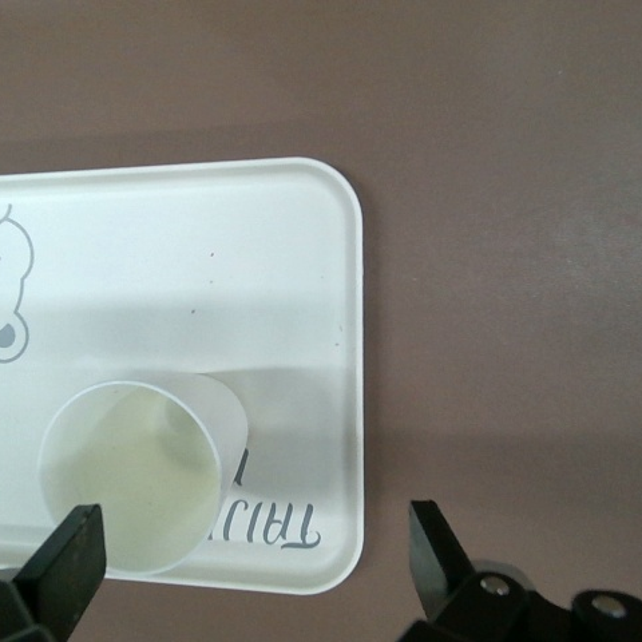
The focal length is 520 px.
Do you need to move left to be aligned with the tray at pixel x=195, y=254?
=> yep
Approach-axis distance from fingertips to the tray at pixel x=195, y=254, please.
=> around 12.2 cm
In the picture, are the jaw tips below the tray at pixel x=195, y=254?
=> yep
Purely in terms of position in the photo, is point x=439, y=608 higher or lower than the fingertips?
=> lower
